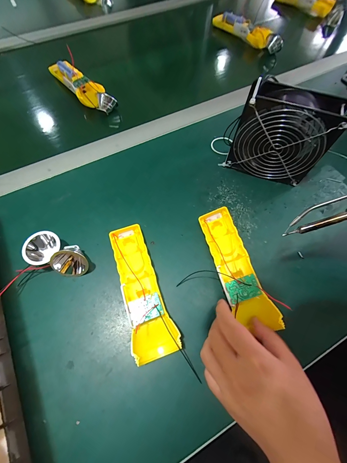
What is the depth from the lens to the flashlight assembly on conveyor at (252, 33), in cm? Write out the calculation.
Edges: (214, 16), (282, 48)
True span across the view ≈ 18.8 cm
Apparent span = √((282 - 214)² + (48 - 16)²) = 75 px
Focal length ≈ 220 px
Depth = focal length · true span / apparent span = 220 · 18.8 / 75 = 55.1 cm
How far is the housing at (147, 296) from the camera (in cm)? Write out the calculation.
Edges: (113, 231), (161, 358)
True span across the view ≈ 16.9 cm
Apparent span = √((161 - 113)² + (358 - 231)²) = 136 px
Depth = focal length · true span / apparent span = 220 · 16.9 / 136 = 27.3 cm
